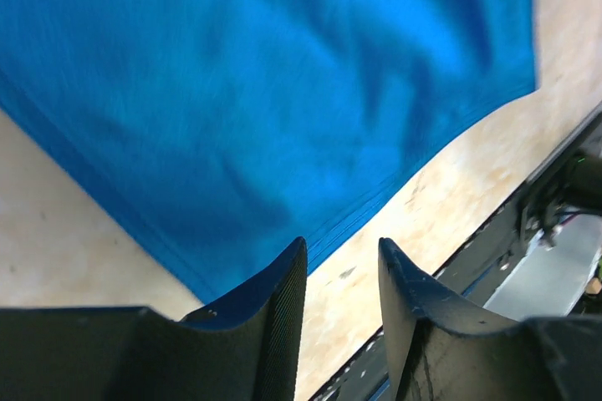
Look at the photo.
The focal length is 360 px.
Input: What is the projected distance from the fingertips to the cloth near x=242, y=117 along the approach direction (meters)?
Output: 0.031
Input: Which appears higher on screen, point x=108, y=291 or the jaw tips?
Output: the jaw tips
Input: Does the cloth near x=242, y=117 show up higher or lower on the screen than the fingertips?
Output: higher
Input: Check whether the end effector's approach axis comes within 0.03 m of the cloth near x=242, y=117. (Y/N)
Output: N
